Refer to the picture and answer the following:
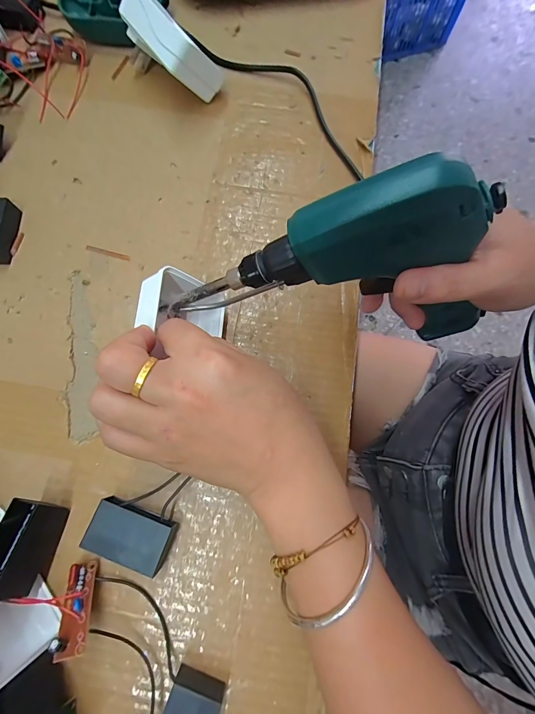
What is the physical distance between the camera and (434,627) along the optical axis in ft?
1.153

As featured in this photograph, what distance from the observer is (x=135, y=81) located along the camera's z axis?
309 millimetres

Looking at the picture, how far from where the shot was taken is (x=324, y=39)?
1.058 feet

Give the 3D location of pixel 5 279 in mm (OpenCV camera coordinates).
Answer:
(-203, -60, 260)

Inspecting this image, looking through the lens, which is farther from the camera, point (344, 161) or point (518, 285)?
point (344, 161)

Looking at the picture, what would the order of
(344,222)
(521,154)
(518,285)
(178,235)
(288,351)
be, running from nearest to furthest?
(344,222) < (518,285) < (288,351) < (178,235) < (521,154)

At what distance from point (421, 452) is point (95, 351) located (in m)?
0.323

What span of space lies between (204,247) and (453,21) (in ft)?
6.481

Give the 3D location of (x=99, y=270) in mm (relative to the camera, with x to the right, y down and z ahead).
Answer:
(-131, -68, 263)

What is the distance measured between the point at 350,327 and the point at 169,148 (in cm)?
22.1

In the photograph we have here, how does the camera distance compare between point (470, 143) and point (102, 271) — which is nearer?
point (102, 271)

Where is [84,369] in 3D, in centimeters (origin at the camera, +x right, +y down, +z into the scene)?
(-13.2, 0.9, 24.1)

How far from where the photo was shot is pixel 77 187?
28.2 cm

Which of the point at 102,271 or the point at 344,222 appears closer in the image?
the point at 344,222

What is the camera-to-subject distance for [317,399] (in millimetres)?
234

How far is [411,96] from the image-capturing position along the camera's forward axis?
1373 mm

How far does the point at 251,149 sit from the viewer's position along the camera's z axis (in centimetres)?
29.0

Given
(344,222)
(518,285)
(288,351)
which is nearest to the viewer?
(344,222)

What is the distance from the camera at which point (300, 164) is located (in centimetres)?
28.7

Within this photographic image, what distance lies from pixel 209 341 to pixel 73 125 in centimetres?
27.8

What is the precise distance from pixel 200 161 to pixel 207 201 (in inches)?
1.65

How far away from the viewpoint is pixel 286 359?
0.792 feet

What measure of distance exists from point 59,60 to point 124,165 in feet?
0.465
